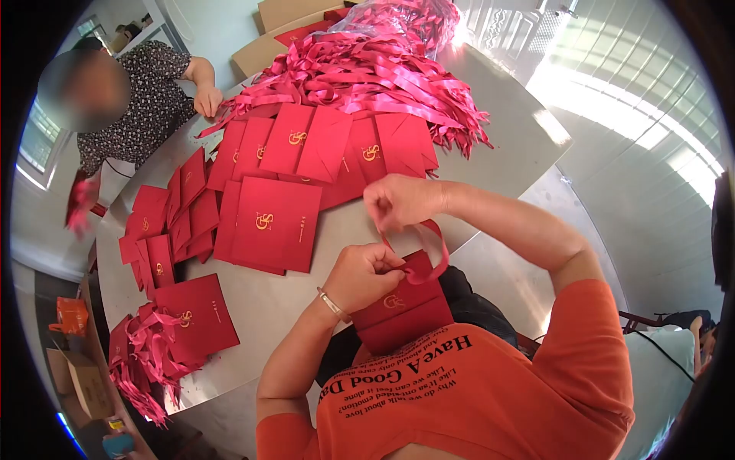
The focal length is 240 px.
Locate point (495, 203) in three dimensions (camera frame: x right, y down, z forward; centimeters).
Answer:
(14.5, -3.5, 25.0)

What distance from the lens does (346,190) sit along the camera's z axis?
1.258 feet

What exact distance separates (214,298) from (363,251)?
299 millimetres

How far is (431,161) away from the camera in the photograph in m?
0.407

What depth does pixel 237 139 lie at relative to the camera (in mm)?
362

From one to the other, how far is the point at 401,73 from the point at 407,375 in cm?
49.7

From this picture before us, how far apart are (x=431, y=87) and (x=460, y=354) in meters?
0.459

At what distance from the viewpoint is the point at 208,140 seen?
0.448 metres

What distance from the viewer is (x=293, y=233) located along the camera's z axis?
1.175ft

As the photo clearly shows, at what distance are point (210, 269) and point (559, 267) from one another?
1.841 ft

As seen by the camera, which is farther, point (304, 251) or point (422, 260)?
point (304, 251)

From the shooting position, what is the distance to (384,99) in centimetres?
39.4

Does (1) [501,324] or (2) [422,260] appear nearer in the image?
(2) [422,260]

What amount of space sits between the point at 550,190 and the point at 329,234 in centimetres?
161.3

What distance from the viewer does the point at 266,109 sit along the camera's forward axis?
40.9cm

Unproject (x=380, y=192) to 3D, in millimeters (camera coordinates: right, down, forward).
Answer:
(10, -54, 310)

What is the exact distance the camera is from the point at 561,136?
1.495ft

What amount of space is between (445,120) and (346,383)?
47.6cm

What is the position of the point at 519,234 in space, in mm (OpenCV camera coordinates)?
(175, 2, 242)

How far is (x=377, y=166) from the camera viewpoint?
397mm
